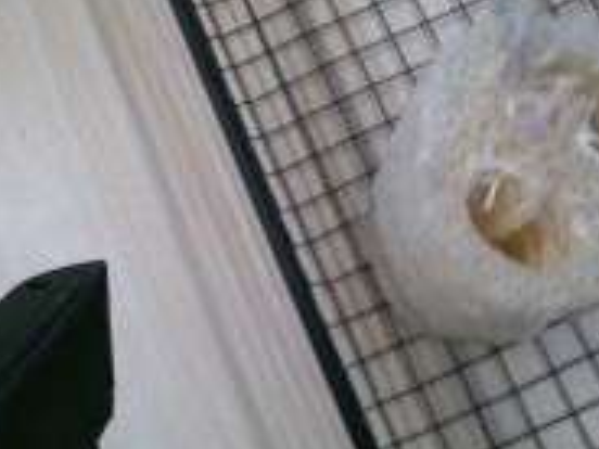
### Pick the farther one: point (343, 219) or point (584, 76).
Point (343, 219).

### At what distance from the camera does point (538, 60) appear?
~14.1 cm.

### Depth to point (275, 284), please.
~22.3 cm.

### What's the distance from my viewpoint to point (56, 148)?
~24.0 cm.

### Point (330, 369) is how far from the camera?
~13.6 cm.

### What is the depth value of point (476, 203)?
~14.6 cm.

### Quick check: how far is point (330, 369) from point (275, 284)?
~8.8 cm.

